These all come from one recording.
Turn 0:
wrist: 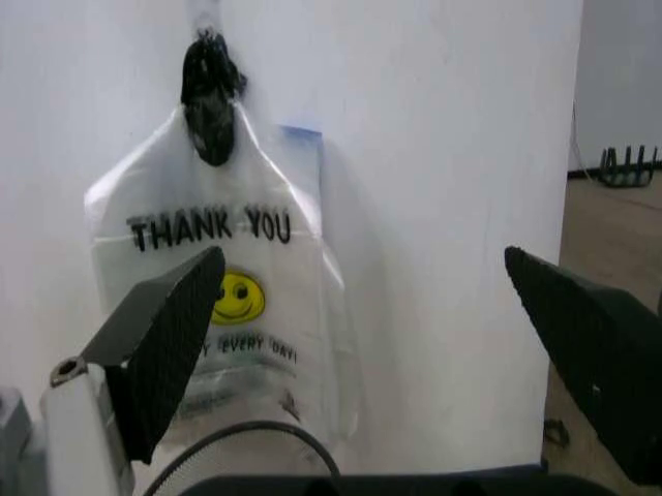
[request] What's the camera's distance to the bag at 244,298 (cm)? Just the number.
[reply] 48.7
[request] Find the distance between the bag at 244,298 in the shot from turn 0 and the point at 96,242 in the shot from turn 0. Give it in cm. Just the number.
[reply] 19.2
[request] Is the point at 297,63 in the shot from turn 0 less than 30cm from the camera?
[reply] No
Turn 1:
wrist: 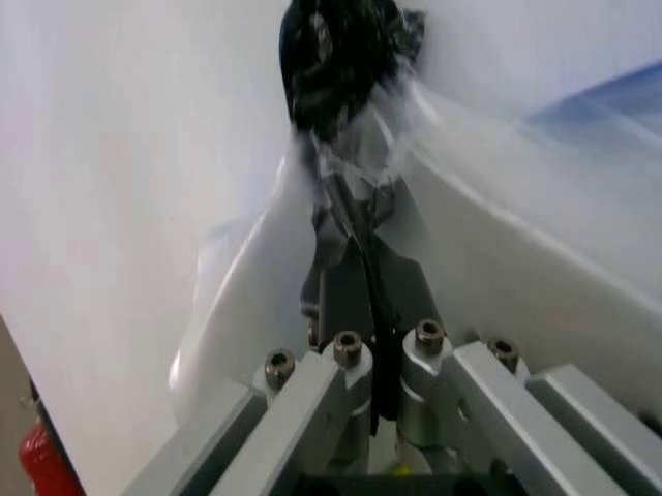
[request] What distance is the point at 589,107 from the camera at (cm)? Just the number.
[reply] 15.5
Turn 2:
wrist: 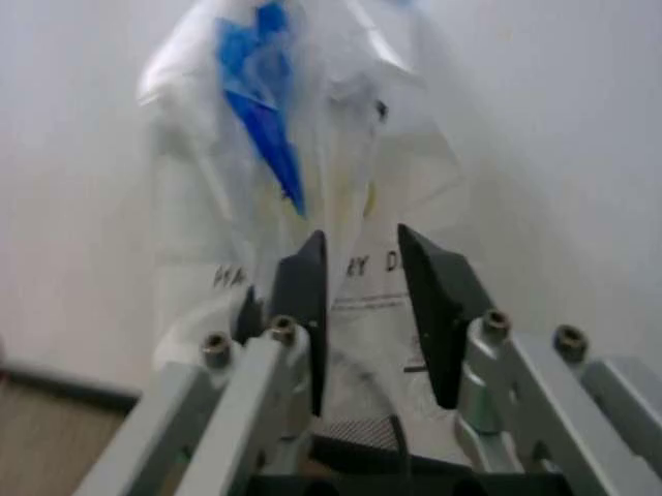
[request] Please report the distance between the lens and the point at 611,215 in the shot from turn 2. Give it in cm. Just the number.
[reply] 34.6
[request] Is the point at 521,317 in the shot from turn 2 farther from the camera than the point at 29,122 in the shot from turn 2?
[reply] No
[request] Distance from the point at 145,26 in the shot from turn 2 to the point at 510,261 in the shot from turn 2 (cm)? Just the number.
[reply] 51.8
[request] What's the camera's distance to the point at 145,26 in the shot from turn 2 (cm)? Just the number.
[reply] 44.6
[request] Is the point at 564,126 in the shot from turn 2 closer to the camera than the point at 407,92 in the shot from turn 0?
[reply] Yes
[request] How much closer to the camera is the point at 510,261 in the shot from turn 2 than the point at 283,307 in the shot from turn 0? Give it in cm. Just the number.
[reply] 7.0
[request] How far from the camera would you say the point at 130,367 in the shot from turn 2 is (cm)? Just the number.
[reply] 63.7
